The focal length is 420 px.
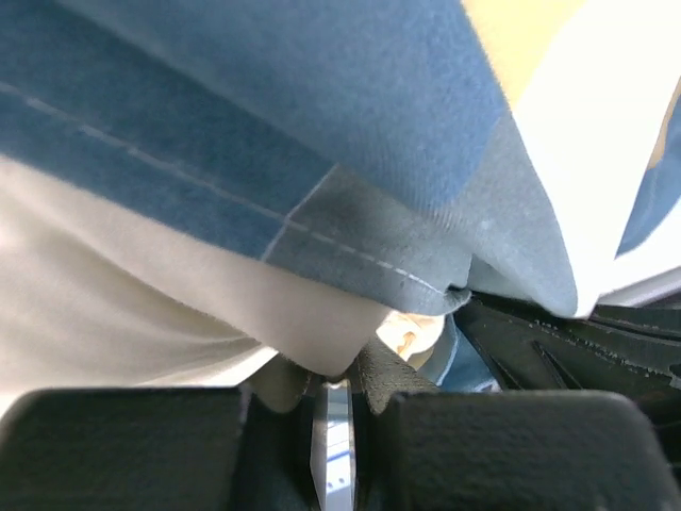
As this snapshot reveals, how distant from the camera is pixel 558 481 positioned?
0.095 feet

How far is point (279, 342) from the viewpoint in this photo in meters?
0.10

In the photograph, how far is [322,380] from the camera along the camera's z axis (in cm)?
8.9

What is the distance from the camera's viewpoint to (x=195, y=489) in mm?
29

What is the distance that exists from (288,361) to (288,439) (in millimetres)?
44

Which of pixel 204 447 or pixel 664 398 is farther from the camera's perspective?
pixel 664 398

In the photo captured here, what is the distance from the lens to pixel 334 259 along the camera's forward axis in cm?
8.8

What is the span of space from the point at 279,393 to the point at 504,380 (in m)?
0.13

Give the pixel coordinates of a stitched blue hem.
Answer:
[351, 261]

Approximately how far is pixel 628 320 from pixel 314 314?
0.421ft

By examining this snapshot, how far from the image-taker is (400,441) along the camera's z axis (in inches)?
1.27

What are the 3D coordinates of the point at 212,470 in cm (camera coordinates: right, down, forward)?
(-1.0, 1.5, 3.1)

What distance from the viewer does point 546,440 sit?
31 mm

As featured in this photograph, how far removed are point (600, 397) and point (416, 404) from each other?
15 millimetres

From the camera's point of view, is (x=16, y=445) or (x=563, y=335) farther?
(x=563, y=335)

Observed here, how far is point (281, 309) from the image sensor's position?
92mm

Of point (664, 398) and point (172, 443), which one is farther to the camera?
point (664, 398)

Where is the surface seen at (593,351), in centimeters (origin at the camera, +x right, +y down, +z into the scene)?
(8.7, 3.1, 14.4)
